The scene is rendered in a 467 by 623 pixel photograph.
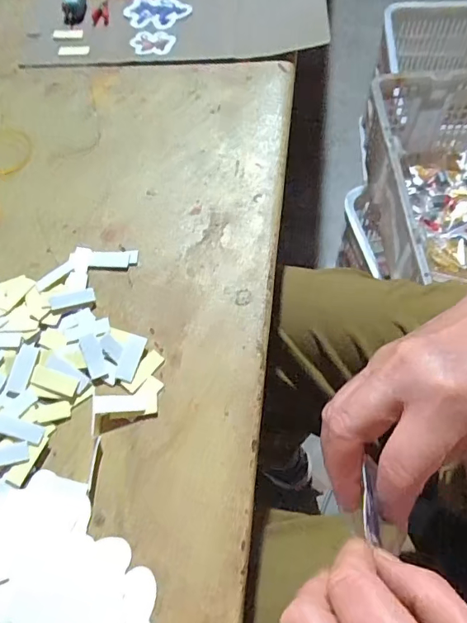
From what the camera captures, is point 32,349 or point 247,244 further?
point 247,244

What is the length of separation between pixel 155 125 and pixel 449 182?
63.4cm

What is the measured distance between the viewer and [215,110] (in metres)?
0.379

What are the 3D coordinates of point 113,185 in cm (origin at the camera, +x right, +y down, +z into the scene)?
(-9.2, -9.7, 35.3)

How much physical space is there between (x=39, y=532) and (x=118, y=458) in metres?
0.053

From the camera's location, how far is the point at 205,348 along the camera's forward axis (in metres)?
0.293

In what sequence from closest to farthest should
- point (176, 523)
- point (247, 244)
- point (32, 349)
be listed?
point (176, 523), point (32, 349), point (247, 244)

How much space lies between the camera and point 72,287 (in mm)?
308

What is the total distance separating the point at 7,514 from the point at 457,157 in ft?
2.867

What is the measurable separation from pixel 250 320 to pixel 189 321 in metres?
0.040

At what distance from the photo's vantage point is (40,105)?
1.281 feet

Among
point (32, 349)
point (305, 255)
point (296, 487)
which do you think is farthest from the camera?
point (305, 255)

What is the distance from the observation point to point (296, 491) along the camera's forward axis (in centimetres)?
80.3

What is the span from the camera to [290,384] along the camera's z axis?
41.6cm

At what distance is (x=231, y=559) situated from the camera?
0.784 feet

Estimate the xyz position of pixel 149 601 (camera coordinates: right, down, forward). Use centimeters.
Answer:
(-4.2, 14.6, 23.2)

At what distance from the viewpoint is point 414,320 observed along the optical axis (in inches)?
16.04

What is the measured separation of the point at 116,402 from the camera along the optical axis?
0.271 meters

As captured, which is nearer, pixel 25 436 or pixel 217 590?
pixel 217 590

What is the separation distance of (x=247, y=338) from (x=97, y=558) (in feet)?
0.483

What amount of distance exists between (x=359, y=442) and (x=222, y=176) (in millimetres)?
221

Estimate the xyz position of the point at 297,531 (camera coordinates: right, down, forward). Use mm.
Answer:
(53, 182, 381)

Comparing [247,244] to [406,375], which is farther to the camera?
[247,244]
